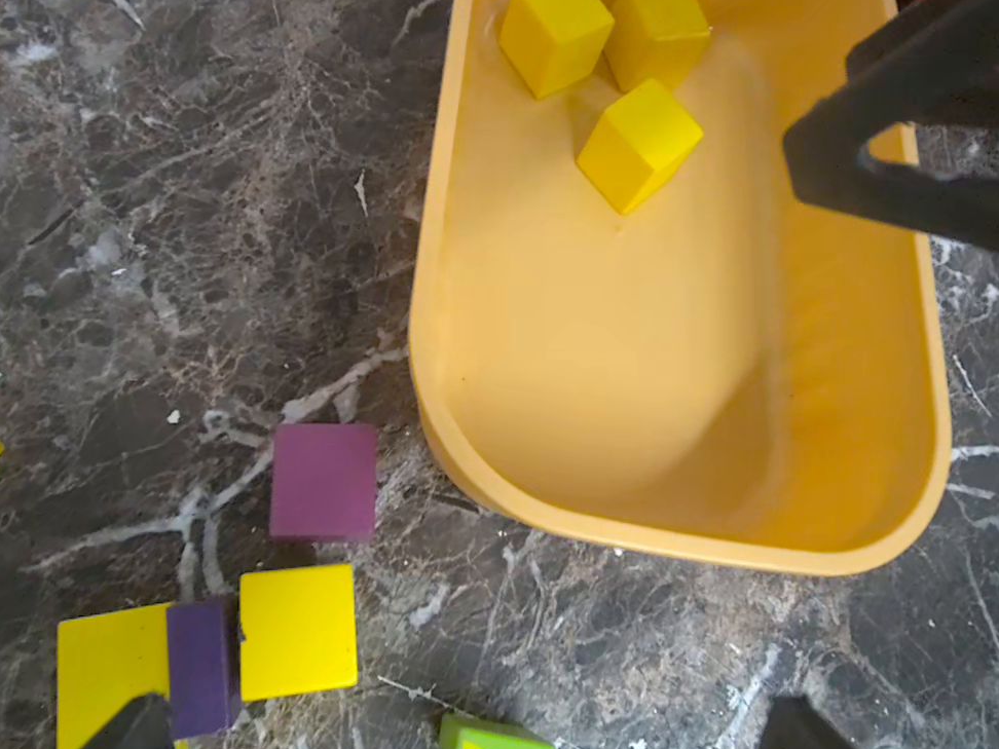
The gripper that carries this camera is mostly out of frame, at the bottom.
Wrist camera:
[INFO] the yellow cube located at (560, 20) L/R of the fingertips: right
[INFO] axial distance tip to the yellow cube located at (560, 20) (centimeters): 22.8
